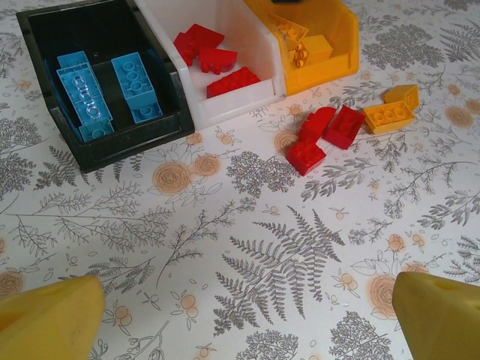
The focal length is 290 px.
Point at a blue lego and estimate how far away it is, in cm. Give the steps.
Pixel: (77, 78)
Endpoints: (72, 67), (98, 121)
Size in the image = √((98 − 72)² + (121 − 67)²) = 60 px
True size ≈ 6.1 cm
Distance = focal length × true size ÷ size in the image = 290 × 6.1 ÷ 60 = 29.5 cm
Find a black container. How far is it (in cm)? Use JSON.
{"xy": [107, 29], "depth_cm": 35.1}
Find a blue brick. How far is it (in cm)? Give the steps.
Pixel: (139, 93)
Endpoints: (121, 85), (147, 76)
Size in the image = √((147 − 121)² + (85 − 76)²) = 28 px
True size ≈ 3.1 cm
Distance = focal length × true size ÷ size in the image = 290 × 3.1 ÷ 28 = 32.1 cm
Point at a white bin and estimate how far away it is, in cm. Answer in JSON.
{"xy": [169, 18], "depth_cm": 38.0}
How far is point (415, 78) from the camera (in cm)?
44.3
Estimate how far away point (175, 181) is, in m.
0.319
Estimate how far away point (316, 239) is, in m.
0.305
